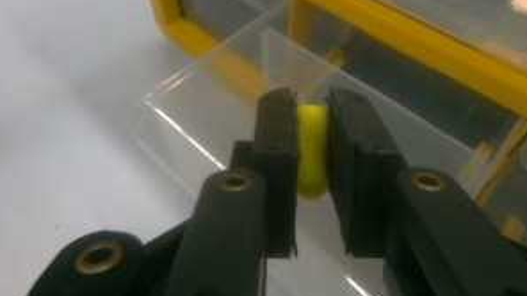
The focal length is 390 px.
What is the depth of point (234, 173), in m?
0.07
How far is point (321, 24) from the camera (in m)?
0.20
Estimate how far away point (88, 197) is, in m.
0.24
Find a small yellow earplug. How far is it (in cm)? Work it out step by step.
Pixel: (310, 150)
Edges: (313, 104), (313, 198)
Span in the image = 198 - 104 = 94 px
Physical span ≈ 2.6 cm
Depth = focal length · physical span / span in the image = 390 · 2.6 / 94 = 10.8 cm
